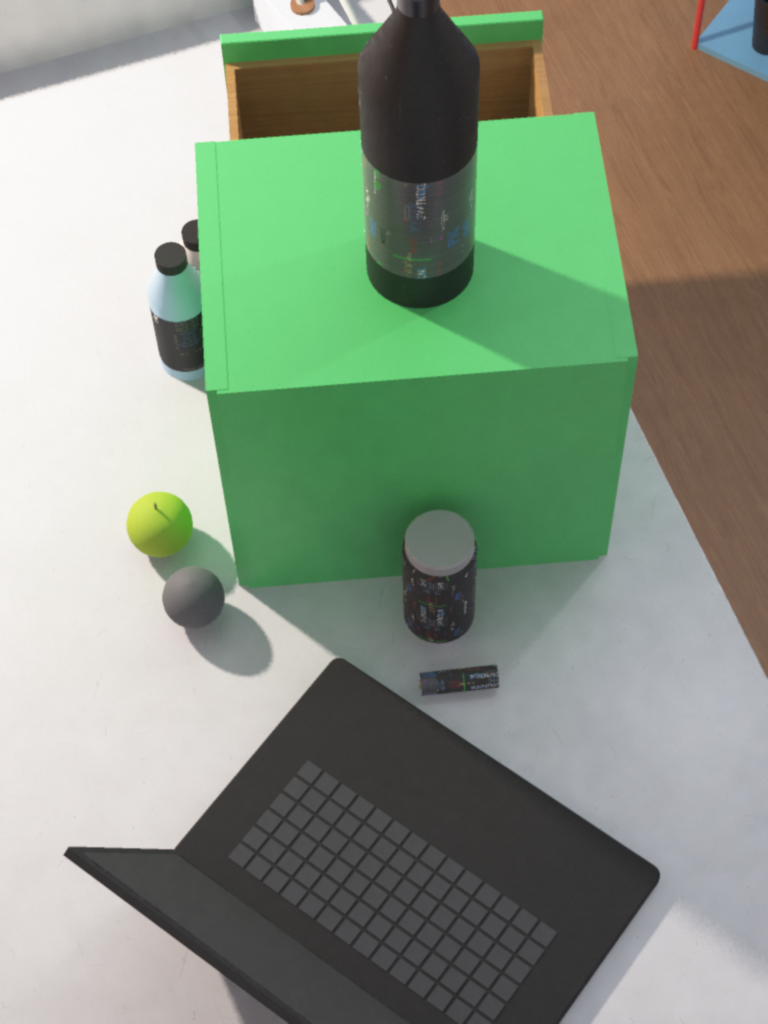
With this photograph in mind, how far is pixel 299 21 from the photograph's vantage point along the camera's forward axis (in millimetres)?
2132

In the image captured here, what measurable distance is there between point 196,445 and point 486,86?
1.436ft

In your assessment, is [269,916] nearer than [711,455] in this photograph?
Yes

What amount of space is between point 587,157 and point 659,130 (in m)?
1.358

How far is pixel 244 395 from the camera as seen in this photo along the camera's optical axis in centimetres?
157.9

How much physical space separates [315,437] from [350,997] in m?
0.450

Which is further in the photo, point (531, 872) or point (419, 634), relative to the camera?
point (419, 634)

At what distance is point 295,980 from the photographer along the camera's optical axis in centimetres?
153.1

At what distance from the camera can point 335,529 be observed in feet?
5.812

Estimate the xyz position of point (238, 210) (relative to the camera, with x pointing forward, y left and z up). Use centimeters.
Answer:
(166.8, 12.1, 25.2)

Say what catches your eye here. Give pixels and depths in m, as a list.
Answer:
- battery (458, 680): 1.777 m
- jar (439, 576): 1.711 m

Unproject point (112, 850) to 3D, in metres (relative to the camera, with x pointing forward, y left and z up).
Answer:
(1.577, 0.214, -0.267)

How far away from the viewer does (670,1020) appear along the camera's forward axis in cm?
163.8

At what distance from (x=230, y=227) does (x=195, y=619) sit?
0.361m

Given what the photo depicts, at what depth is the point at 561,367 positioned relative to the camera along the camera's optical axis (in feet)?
5.192

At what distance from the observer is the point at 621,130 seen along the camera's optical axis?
2.998 metres

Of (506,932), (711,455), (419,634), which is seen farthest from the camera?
(711,455)

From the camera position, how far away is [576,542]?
1.828 meters
